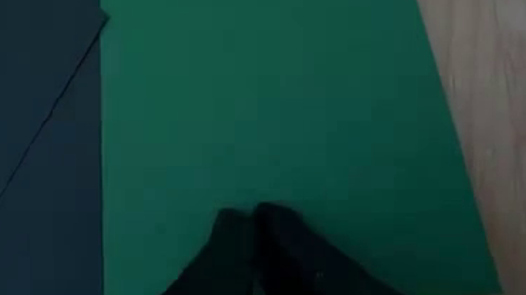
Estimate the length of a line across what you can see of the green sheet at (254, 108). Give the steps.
True span ≈ 8.2 cm
Endpoints: (103, 110), (446, 106)
Span in the image = sqrt((446 - 103)^2 + (110 - 106)^2) = 343 px
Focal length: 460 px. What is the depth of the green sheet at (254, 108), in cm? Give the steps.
Depth = focal length * true span / span in the image = 460 * 8.2 / 343 = 11.0 cm
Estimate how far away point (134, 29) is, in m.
0.116
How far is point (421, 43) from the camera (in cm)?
10.9
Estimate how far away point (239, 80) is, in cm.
11.2
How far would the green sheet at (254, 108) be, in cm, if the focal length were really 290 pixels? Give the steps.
Depth = focal length * true span / span in the image = 290 * 8.2 / 343 = 6.9 cm
